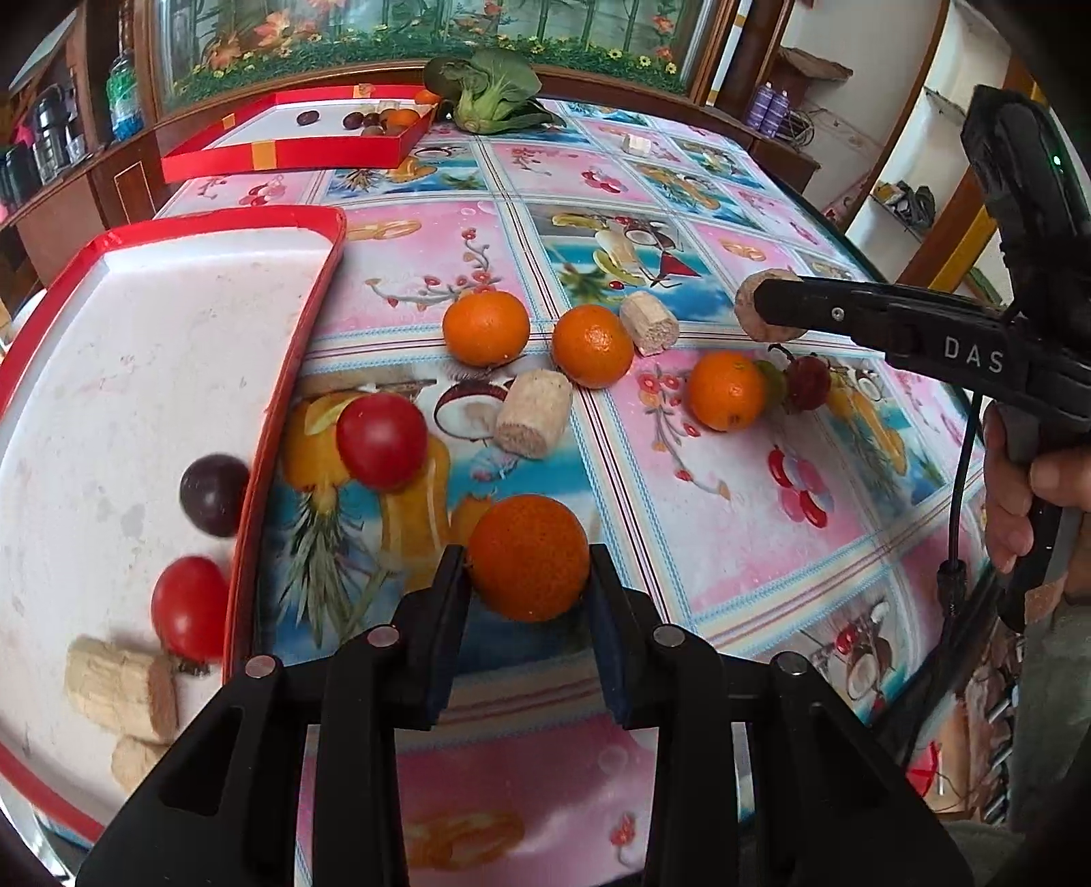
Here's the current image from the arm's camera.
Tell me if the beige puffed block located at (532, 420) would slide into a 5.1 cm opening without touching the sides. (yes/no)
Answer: Yes.
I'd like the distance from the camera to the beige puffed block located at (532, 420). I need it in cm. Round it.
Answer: 14 cm.
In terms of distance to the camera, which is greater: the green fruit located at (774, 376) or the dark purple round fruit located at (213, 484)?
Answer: The green fruit.
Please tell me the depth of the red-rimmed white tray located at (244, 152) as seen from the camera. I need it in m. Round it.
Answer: 0.23 m.
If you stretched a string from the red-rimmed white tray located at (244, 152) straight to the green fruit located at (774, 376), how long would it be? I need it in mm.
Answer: 433 mm.
